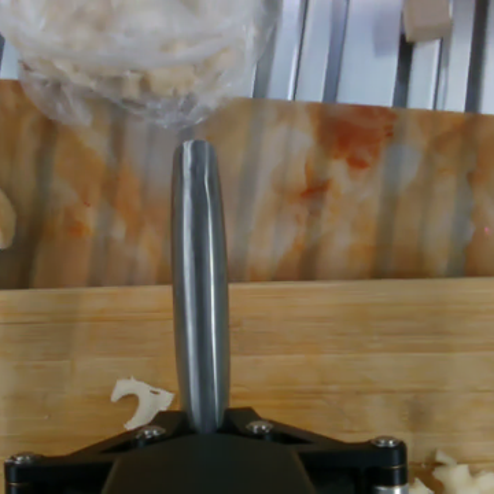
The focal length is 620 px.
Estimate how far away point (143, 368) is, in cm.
33.6
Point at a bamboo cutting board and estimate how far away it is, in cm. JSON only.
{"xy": [405, 358], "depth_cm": 32.8}
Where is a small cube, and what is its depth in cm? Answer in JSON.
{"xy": [430, 28], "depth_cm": 34.6}
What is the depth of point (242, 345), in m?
0.334
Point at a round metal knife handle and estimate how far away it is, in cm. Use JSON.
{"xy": [198, 212], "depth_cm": 16.1}
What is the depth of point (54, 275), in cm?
36.2
